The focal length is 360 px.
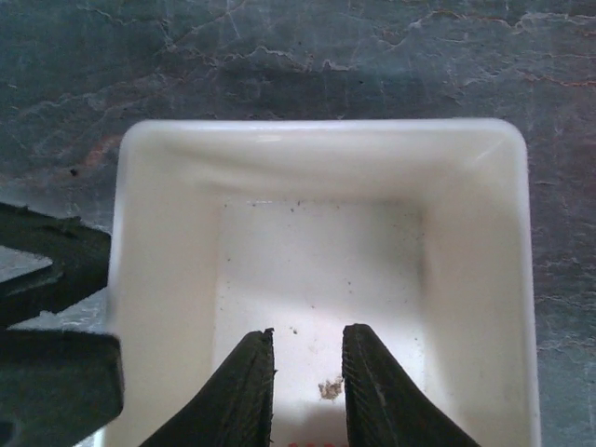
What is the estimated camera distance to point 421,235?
0.156 metres

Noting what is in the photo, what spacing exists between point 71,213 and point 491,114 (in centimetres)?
20.4

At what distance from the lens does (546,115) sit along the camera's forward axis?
16.2 centimetres

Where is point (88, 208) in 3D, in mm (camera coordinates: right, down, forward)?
(-101, -7, 174)

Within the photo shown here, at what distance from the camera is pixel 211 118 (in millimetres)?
175

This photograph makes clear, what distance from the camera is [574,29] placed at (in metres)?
0.166

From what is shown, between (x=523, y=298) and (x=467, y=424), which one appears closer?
(x=523, y=298)

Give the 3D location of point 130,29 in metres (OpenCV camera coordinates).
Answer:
(-0.085, -0.099, 0.184)

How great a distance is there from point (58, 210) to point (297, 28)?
14.8cm

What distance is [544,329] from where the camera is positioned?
151 millimetres

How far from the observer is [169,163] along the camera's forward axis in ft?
0.379

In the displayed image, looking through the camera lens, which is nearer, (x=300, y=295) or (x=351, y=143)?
(x=351, y=143)

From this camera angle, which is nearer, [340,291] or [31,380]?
[31,380]

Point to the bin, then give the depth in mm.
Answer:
(321,148), 108 mm

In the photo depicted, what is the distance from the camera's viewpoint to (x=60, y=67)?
0.185 metres

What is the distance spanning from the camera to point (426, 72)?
0.169 m

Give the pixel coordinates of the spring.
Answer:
(311, 443)

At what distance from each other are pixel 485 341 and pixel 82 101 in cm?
20.5

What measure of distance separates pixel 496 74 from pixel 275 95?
0.104 meters
